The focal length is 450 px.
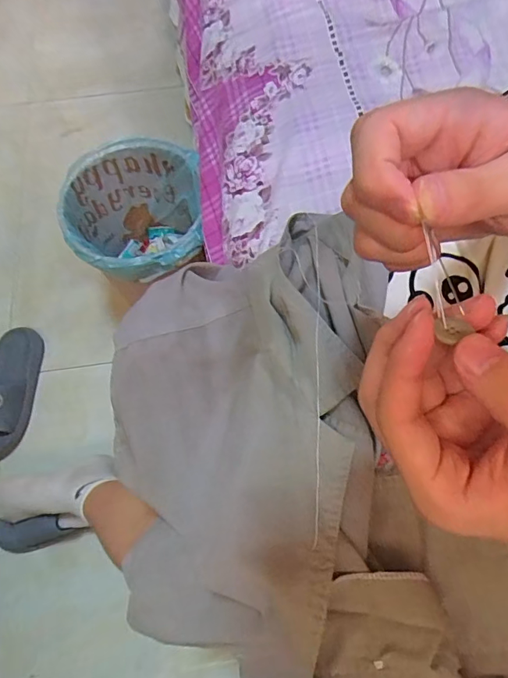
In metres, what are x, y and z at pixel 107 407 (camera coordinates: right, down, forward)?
(-0.298, 0.141, 0.927)

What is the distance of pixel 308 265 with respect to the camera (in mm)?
371

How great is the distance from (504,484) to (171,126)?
4.563ft

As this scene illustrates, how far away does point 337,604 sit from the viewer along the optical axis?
0.283 metres

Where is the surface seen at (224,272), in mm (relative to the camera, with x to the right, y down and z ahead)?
(-24, -56, 384)

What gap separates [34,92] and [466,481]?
1423mm

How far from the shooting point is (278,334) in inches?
13.90

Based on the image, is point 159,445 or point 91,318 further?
point 91,318

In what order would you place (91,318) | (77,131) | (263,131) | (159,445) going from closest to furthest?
(159,445)
(263,131)
(91,318)
(77,131)

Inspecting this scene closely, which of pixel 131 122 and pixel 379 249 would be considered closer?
pixel 379 249

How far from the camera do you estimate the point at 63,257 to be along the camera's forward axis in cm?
105.3

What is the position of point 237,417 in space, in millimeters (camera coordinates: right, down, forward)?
(-12, 61, 343)

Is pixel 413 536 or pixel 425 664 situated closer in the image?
pixel 425 664

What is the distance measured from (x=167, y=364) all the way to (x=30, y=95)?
118.7 centimetres

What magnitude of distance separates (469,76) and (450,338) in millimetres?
612

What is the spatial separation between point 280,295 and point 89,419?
69.2cm

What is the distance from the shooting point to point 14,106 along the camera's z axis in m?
1.177

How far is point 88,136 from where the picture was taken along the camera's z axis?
3.957 ft

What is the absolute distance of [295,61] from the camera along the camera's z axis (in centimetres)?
62.9

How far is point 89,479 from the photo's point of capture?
0.702 metres

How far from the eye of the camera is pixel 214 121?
26.96 inches

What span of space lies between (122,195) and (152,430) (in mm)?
656

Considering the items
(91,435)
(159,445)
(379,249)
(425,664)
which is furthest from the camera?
(91,435)
